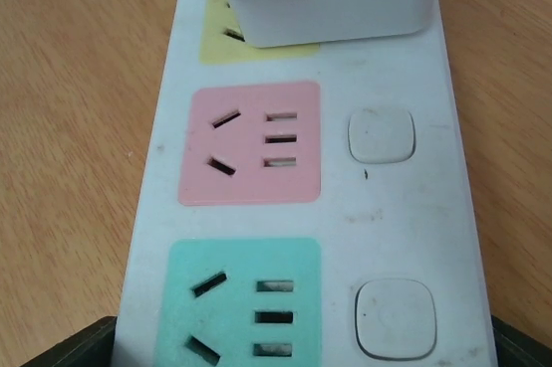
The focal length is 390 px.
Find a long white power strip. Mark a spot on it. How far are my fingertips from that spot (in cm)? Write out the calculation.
Where the fingertips would meet: at (295, 338), depth ≈ 9.5 cm
Long white power strip: at (303, 302), depth ≈ 7.8 cm
Ahead = object depth − fingertip depth = 7.8 − 9.5 = -1.7 cm
Right of the fingertips ≈ 0.1 cm
Down from the fingertips ≈ -1.3 cm
Straight-line distance = √(ahead² + right² + down²) = √((-1.7)² + 0.1² + (-1.3)²) = 2.1 cm
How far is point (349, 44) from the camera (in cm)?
10.3
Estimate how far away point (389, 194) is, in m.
0.08
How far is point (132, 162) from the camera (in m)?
0.14
